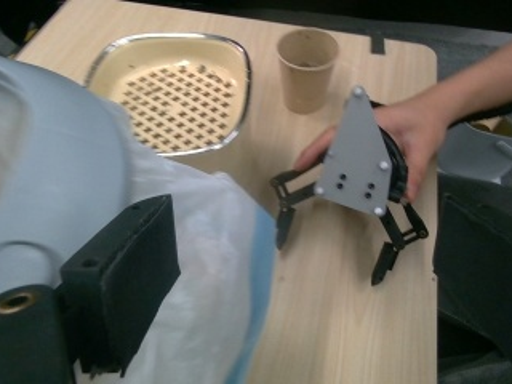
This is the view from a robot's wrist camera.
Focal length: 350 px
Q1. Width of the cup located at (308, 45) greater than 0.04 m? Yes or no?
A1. Yes.

